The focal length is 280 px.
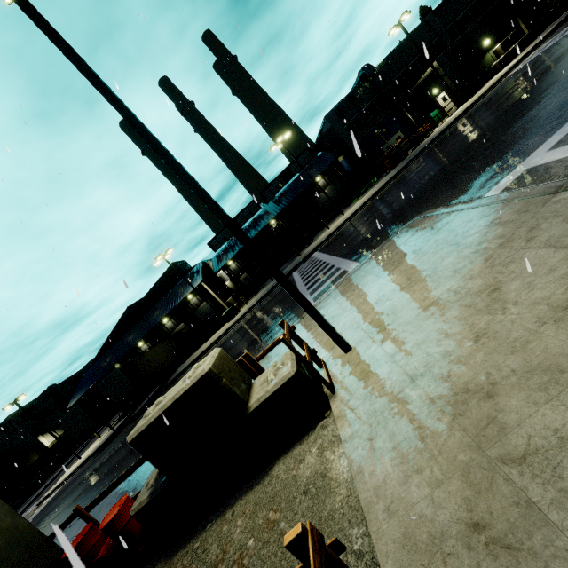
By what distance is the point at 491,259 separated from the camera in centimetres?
449

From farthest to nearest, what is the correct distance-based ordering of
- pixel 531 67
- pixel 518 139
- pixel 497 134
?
pixel 531 67
pixel 497 134
pixel 518 139

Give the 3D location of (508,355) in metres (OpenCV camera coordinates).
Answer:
(2.33, 0.74, 2.96)

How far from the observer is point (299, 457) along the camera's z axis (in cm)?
439

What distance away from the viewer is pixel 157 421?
15.5ft

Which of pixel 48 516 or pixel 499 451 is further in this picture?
pixel 48 516

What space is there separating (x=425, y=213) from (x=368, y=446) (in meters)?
7.73

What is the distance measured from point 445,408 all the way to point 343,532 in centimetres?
167

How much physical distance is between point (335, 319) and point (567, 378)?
5270 mm

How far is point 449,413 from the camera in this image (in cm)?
294

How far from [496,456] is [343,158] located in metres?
43.1

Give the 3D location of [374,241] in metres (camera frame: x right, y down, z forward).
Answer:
(3.88, -1.82, 12.24)

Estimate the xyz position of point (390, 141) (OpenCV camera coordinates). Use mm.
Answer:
(13509, -17994, 35875)

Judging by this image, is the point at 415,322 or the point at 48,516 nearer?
the point at 415,322

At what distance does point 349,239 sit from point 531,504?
16.2m

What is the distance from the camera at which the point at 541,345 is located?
2773 millimetres

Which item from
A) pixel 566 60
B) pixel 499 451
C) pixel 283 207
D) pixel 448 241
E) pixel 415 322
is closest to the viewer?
pixel 499 451

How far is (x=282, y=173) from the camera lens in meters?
46.1

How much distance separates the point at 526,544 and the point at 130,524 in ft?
20.4

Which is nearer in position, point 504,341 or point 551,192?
point 504,341

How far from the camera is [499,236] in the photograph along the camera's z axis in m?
4.84

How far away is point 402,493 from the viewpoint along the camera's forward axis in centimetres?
264

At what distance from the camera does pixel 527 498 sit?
1982 millimetres
